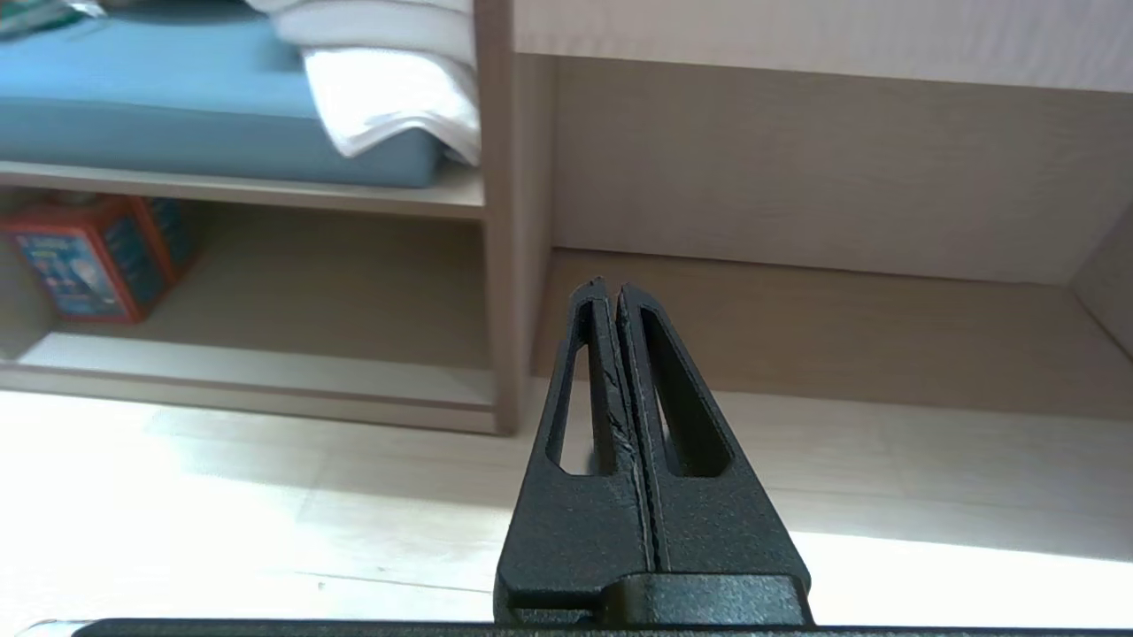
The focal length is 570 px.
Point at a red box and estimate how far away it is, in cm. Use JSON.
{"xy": [80, 241], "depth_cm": 86.3}
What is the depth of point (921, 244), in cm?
121.4
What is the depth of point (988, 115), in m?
1.024
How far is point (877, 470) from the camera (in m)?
0.897
